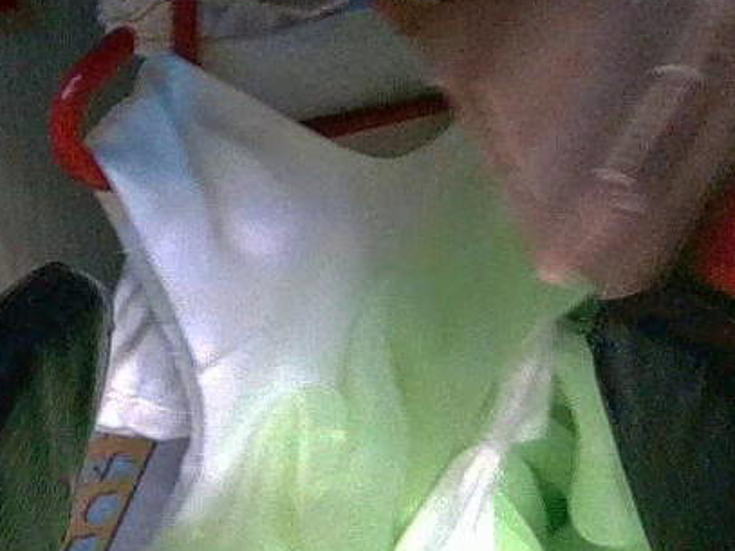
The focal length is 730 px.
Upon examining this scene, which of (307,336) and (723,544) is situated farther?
(307,336)

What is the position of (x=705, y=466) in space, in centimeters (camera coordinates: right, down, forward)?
(3.4, 1.9, 7.9)

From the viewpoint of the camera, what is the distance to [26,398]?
0.218 ft

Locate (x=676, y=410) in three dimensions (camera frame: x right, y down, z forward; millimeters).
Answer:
(33, 15, 84)

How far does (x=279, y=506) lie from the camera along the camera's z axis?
20.6 centimetres

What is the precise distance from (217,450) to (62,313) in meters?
0.119

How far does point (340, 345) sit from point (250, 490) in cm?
4.9

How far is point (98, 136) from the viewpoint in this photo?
0.534 ft

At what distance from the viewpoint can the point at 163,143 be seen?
170mm

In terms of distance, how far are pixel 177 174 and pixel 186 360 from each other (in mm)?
47

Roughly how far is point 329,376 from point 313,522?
0.141 feet

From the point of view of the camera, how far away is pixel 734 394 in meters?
0.075

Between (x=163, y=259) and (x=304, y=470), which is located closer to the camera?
(x=163, y=259)

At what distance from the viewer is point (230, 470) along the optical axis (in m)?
0.194

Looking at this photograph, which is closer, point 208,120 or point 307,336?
point 208,120

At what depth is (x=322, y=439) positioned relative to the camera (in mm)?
213

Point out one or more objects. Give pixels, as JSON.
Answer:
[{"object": "red hanger", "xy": [73, 116]}]

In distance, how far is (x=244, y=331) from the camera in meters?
0.194
